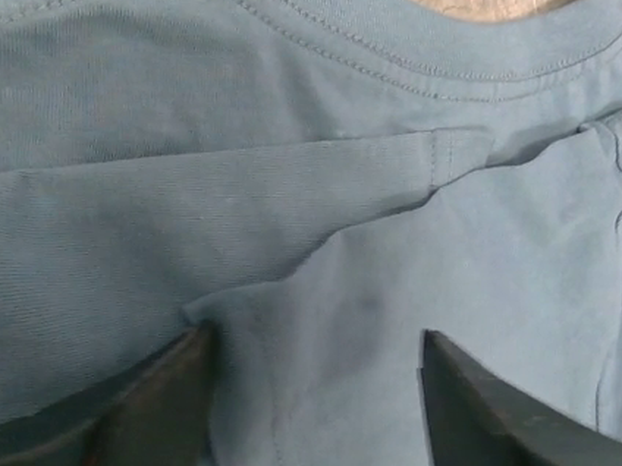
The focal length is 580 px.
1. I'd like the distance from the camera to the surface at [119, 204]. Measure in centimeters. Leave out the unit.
14.3
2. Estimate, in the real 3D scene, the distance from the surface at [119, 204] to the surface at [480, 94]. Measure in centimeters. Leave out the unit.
13.1
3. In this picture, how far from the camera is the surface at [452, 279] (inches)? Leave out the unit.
8.0
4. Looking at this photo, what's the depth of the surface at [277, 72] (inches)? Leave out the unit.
6.4
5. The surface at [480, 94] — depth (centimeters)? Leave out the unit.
20.5
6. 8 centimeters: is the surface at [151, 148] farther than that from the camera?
Yes.
